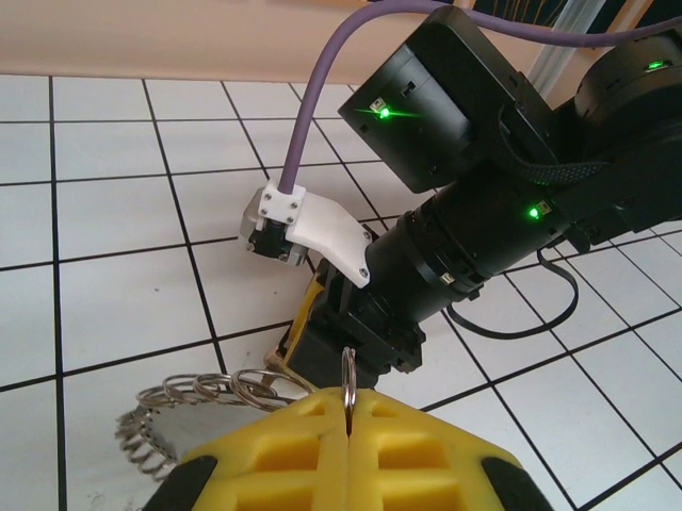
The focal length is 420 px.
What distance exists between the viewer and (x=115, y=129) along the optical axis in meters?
0.45

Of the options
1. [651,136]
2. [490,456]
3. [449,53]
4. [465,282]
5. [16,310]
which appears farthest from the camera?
[16,310]

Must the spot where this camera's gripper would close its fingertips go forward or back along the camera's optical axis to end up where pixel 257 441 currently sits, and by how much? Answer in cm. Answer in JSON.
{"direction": "back", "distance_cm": 2.4}

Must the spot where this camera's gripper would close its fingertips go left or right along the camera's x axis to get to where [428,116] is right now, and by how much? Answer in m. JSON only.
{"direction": "right", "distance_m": 0.038}

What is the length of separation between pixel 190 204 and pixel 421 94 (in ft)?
0.93

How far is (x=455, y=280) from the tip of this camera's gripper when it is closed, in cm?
14.0

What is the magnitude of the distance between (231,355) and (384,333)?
0.437ft

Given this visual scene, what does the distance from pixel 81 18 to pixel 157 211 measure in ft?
0.98

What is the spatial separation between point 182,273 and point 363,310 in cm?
18.6

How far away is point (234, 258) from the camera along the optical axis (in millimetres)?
370

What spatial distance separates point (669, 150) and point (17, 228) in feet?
1.39

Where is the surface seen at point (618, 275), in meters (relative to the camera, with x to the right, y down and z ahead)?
(0.327, 0.020, 0.488)

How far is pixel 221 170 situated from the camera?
44.8cm

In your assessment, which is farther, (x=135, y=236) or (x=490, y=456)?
(x=135, y=236)

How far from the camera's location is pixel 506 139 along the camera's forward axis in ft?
0.59

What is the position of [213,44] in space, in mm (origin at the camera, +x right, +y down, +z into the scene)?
(-172, -293, 573)

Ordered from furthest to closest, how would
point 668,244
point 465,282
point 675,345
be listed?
1. point 668,244
2. point 675,345
3. point 465,282

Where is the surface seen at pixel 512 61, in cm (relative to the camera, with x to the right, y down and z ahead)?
(33.7, -38.3, 81.4)

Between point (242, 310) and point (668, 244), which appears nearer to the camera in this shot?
point (242, 310)

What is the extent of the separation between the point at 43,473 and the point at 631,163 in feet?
1.06

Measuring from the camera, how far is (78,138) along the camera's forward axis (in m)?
0.43

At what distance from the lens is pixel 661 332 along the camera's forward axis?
0.44 m

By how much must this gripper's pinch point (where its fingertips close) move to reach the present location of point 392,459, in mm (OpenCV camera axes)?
(8, 1, -21)

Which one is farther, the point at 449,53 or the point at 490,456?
the point at 449,53

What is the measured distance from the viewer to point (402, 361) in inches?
9.29

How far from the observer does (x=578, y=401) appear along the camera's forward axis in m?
0.35

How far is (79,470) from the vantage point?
9.36 inches
